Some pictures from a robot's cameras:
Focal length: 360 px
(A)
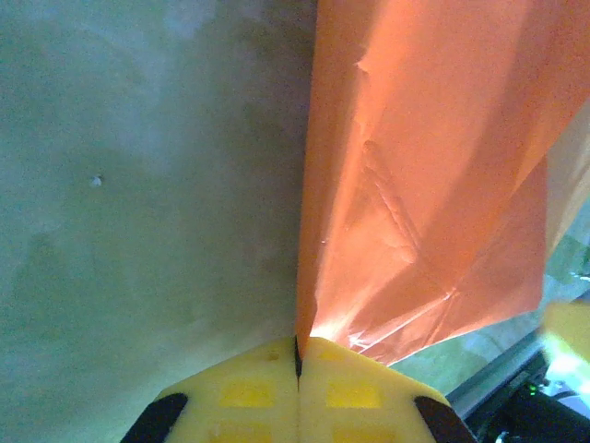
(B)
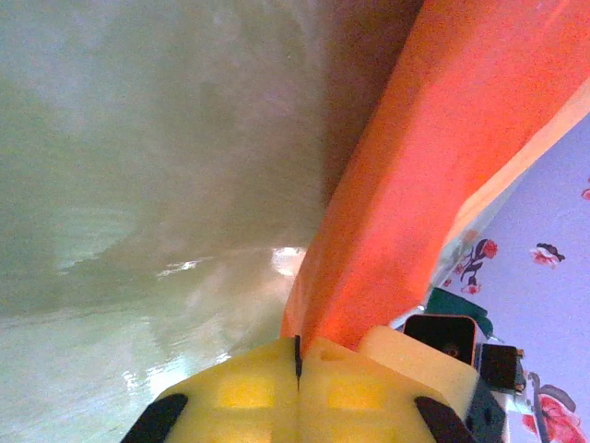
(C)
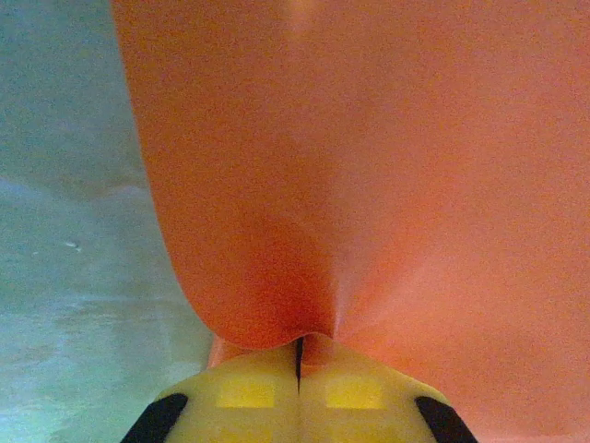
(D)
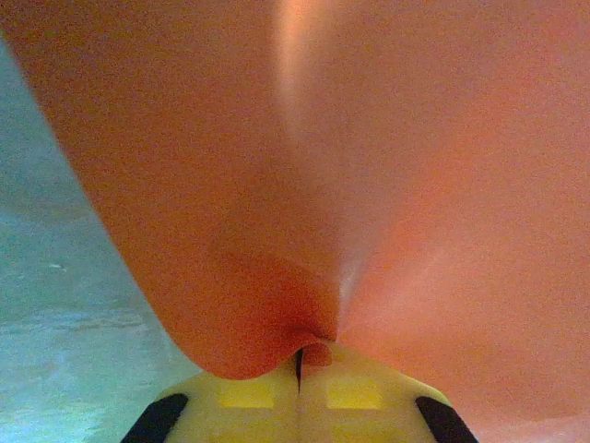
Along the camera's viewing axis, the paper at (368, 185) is 65 millimetres out.
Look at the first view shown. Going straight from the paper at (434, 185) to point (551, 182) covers 152 millimetres.
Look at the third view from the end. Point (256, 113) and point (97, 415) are 102 millimetres apart.
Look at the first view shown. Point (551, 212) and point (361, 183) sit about 221 millimetres from each other.
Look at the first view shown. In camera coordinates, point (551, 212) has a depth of 260 millimetres.
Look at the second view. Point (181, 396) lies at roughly 64 millimetres from the camera.
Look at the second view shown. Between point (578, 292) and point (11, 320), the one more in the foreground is point (11, 320).
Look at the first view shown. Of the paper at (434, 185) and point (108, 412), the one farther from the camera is the paper at (434, 185).
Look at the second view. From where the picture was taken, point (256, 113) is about 84 millimetres away.
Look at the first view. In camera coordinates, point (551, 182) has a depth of 238 millimetres.
